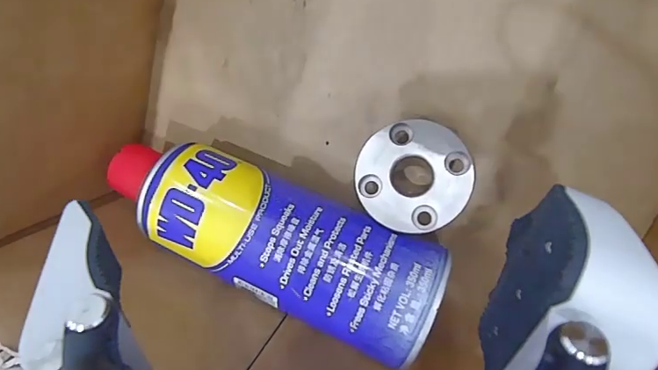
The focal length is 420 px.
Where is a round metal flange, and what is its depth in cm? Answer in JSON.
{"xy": [415, 174], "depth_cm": 20.4}
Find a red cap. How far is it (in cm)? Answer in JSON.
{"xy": [134, 161], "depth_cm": 23.7}
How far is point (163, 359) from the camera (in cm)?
18.0
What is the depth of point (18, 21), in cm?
17.5
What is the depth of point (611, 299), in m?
0.070
